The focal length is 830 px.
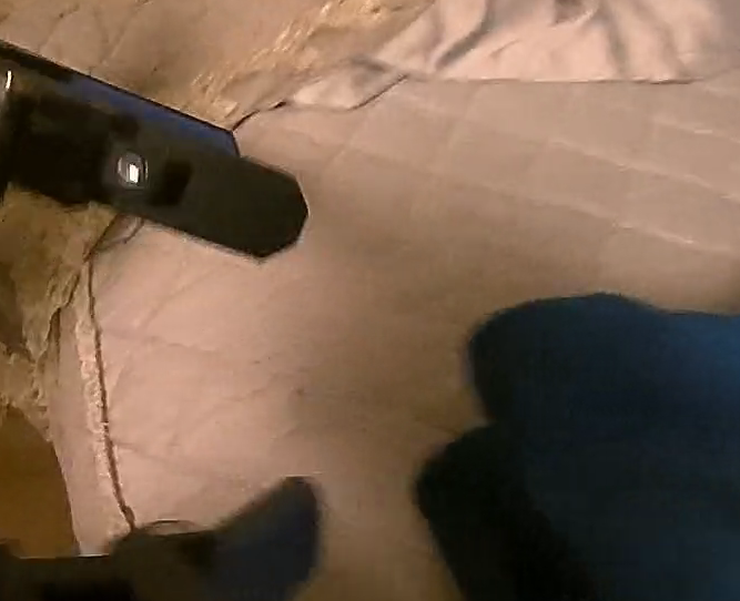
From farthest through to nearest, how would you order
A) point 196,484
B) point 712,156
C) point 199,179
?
point 712,156, point 196,484, point 199,179

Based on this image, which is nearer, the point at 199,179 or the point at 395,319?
the point at 199,179

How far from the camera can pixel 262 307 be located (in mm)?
347

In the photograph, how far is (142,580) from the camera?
0.277 feet

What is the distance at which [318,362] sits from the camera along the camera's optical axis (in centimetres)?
32.2

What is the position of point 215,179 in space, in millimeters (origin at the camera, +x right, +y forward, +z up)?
(-34, 179, 26)

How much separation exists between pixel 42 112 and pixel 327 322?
7.42 inches

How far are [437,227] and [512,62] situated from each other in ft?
0.439

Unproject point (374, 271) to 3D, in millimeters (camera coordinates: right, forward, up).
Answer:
(2, 350, 12)

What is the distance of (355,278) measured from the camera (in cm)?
34.8

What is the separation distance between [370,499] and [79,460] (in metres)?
0.135

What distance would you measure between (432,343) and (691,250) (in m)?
0.121

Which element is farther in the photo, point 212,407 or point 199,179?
point 212,407

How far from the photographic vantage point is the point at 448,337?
0.321 m

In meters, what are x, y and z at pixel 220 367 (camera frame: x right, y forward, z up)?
(-0.061, 0.331, -0.027)

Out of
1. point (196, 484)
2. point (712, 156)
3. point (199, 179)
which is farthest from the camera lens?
point (712, 156)

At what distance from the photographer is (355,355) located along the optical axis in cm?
32.1

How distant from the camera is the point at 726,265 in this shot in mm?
327

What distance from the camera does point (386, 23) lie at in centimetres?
46.7

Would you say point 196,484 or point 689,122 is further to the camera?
point 689,122

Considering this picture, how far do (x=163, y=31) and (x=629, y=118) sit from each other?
0.978 ft

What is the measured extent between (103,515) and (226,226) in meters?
0.169

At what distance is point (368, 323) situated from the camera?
1.088ft
